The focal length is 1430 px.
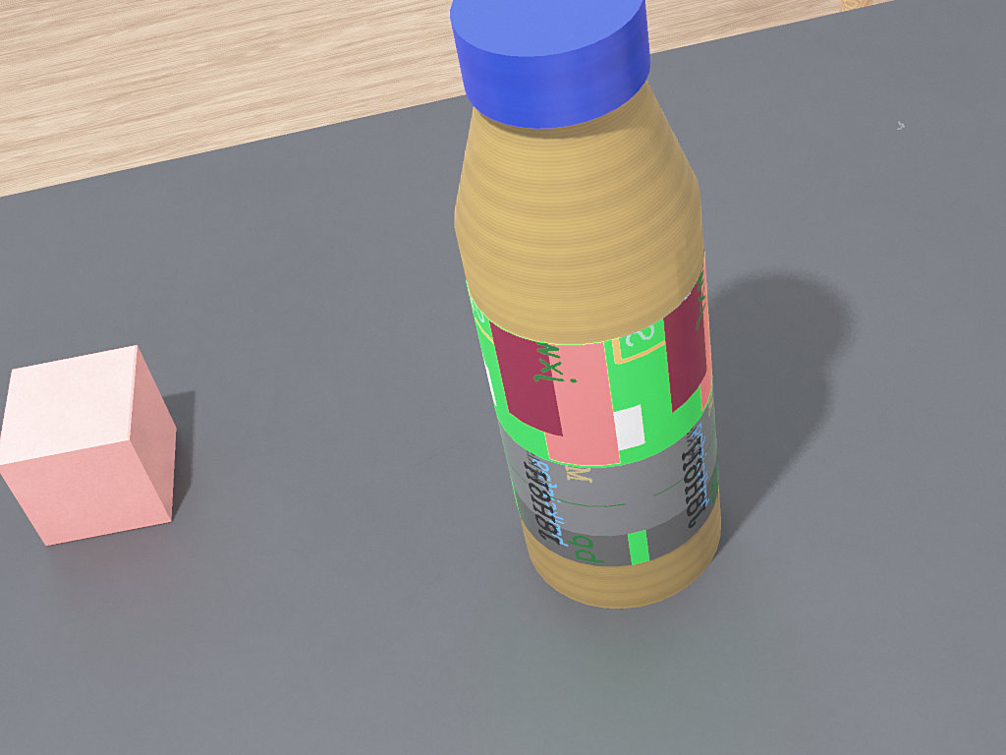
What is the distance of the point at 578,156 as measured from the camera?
0.729ft

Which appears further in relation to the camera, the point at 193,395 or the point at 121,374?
the point at 193,395

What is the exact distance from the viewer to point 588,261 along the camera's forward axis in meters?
0.230

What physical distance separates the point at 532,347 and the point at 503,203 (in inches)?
1.11

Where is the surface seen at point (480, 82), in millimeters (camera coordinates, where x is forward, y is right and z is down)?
(217, -3, -45)

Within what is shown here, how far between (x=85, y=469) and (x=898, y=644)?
6.98 inches

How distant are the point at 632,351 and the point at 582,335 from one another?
10mm

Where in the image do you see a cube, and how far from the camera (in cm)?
(88, 445), 31.2 cm

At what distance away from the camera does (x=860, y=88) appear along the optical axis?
0.408m

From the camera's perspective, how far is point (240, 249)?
399mm

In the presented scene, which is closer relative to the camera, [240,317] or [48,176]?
[240,317]

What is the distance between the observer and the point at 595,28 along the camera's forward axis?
21.1 cm

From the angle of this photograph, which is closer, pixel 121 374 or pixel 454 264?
pixel 121 374

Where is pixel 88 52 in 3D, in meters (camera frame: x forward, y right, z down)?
(1.824, -0.529, -0.415)

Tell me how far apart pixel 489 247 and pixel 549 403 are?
0.034m

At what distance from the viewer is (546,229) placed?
0.229 m

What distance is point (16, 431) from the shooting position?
1.046 feet

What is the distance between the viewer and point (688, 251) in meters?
0.240
